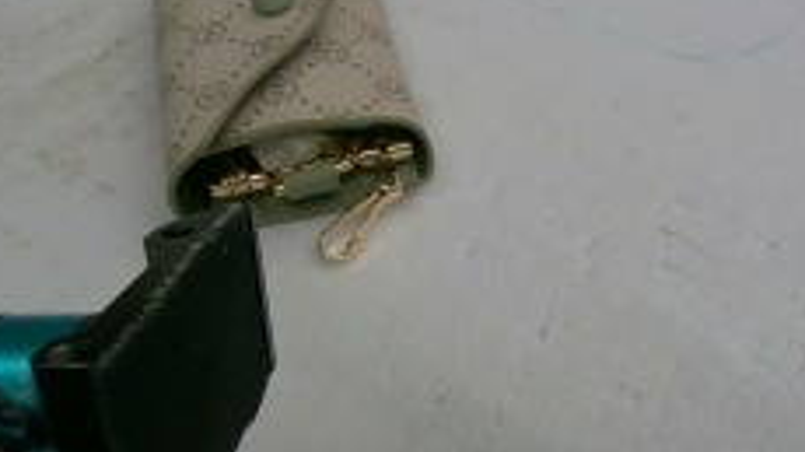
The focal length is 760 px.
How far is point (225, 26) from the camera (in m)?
0.185
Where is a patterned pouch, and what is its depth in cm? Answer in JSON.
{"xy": [288, 110], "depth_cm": 17.2}
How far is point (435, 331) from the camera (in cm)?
16.8
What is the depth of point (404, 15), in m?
0.238
